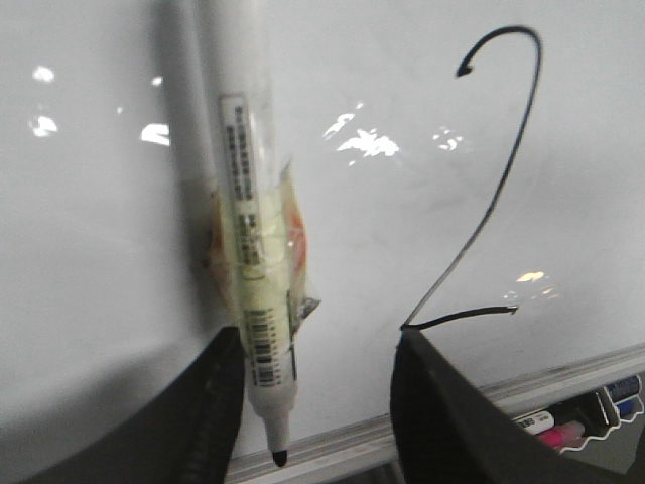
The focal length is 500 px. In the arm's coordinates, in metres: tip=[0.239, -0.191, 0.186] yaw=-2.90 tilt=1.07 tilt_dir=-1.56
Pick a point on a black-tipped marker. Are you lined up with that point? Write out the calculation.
Black-tipped marker: pixel (278, 456)
Where the gripper would land if it went straight down: (280, 397)
Error right in the image ≈ 0.015 m
Error up in the image ≈ -0.005 m
Image right, in the arm's axes = (cos(yaw), sin(yaw)) = (cos(-2.90), sin(-2.90)) = (-0.971, -0.239)
Image up, in the arm's axes = (-sin(yaw), cos(yaw)) = (0.239, -0.971)
Move = error right × image right + error up × image up = 0.015 × (-0.971, -0.239) + (-0.005) × (0.239, -0.971) = (-0.016, 0.001) m
Target = tip + move = (0.239, -0.191) + (-0.016, 0.001) = (0.223, -0.190) m
Length of the move = √((-0.016)² + 0.001²) = 0.016 m
Lined up (within 0.02 m)? 0.016 < 0.02, so yes
